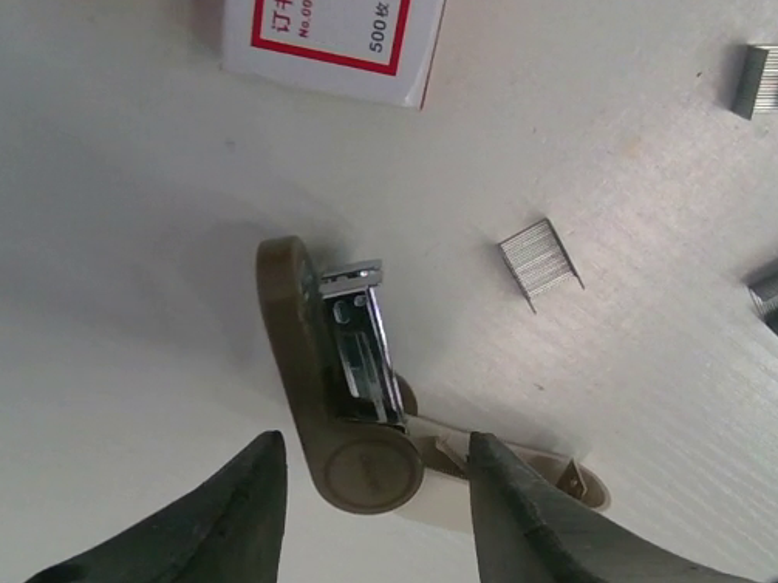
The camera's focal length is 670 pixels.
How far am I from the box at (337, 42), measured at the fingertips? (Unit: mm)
82 mm

